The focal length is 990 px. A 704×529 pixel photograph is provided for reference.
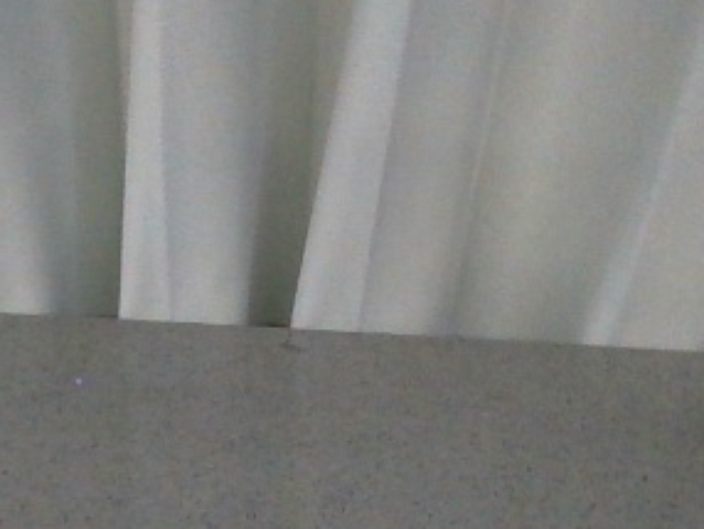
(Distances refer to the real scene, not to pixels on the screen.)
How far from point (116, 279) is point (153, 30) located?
0.644ft

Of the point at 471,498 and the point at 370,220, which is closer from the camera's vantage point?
the point at 471,498

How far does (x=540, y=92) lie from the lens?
2.060ft

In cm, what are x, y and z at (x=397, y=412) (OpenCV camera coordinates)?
(2.8, 9.2, 60.8)

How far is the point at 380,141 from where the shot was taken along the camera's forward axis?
2.023 ft

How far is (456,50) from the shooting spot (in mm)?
602

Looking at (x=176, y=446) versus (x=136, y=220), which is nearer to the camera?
(x=176, y=446)

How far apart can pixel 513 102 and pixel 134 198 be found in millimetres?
245

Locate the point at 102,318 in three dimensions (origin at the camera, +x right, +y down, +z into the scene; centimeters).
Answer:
(-18.1, 3.9, 70.0)

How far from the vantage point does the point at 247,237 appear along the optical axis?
2.168ft

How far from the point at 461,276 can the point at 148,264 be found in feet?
0.704

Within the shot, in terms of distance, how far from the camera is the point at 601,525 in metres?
0.526

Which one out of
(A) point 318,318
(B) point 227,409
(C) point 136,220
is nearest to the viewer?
(B) point 227,409

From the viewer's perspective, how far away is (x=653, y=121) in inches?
25.07

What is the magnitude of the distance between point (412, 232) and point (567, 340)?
0.147 meters

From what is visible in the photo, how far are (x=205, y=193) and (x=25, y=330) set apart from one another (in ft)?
0.528

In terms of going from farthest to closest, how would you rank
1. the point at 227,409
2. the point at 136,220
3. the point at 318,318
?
1. the point at 318,318
2. the point at 136,220
3. the point at 227,409

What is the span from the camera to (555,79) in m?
0.624

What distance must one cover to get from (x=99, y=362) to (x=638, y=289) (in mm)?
365

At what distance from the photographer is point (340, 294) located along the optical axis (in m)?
0.674

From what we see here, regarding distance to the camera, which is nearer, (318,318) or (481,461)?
(481,461)

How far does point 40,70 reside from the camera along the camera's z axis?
1.995 feet

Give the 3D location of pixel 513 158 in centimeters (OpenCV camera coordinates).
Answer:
(10.1, -6.6, 65.0)
